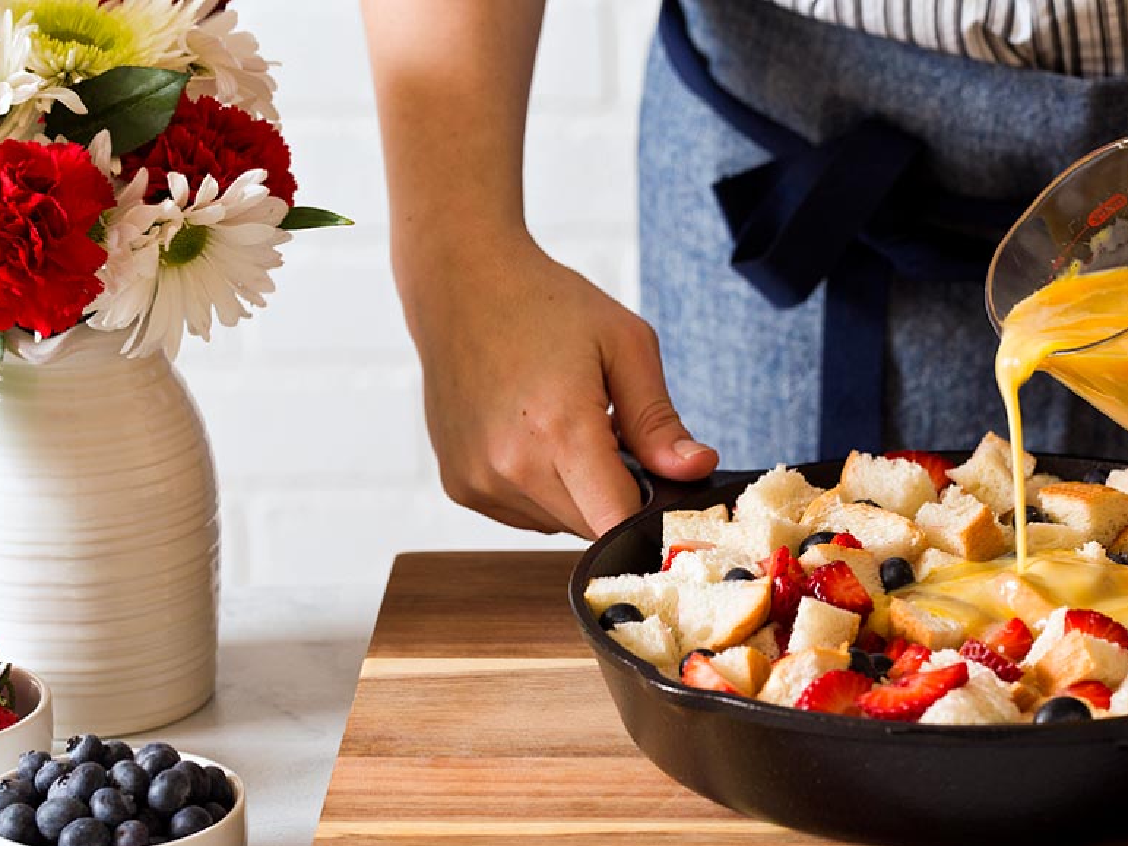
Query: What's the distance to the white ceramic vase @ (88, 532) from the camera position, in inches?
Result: 47 in.
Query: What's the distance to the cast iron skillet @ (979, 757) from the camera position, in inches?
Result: 39 in.
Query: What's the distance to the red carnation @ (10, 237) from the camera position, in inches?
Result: 43 in.
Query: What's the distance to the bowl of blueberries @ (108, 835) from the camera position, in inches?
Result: 41 in.
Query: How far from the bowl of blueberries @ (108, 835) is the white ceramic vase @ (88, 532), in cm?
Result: Roughly 19 cm in a straight line.
